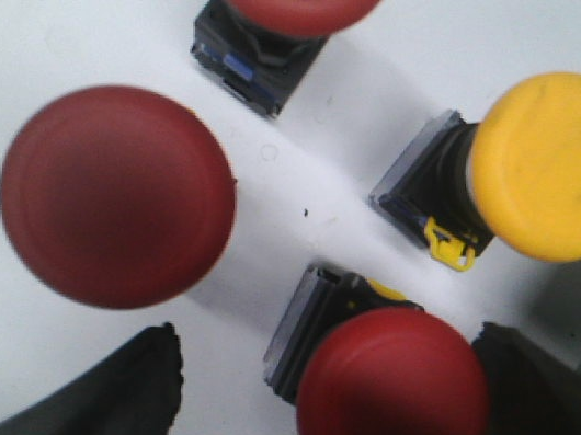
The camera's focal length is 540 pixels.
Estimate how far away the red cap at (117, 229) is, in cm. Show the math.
Actual size ≈ 3.8 cm
Opposite edges: (117, 87), (117, 307)
Size in pixels = 307 - 87 = 220 px
Depth = focal length · actual size / size in pixels = 540 · 3.8 / 220 = 9.3 cm
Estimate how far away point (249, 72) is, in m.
0.14
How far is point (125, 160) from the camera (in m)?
0.09
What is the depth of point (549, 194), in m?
0.11
